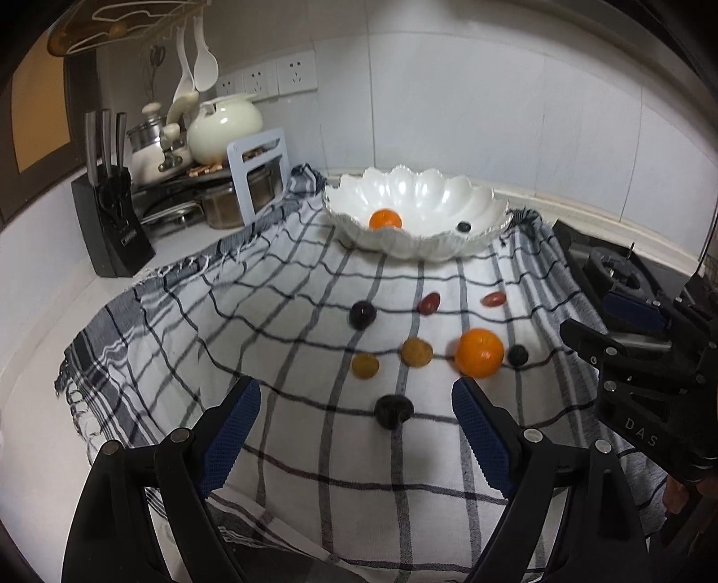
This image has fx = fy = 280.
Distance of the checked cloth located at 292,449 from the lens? 18.5 centimeters.
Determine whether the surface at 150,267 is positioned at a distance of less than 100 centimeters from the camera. Yes.
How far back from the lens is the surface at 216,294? 33.0 centimeters.
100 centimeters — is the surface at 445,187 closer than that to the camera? Yes.
